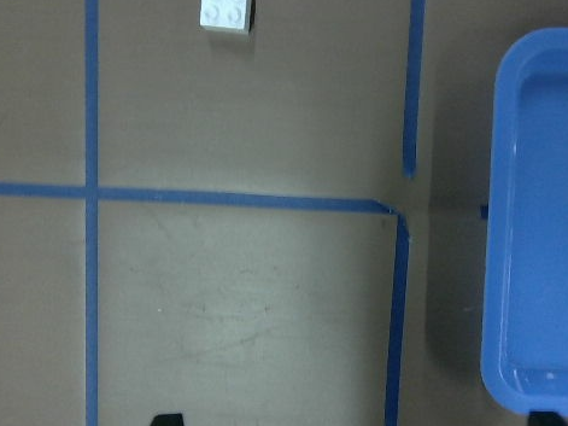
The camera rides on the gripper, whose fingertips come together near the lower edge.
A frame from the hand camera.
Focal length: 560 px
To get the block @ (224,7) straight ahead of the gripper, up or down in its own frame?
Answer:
Up.
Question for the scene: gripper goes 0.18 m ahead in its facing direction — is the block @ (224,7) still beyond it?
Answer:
yep
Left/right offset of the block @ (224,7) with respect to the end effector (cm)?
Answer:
7.7 cm left.
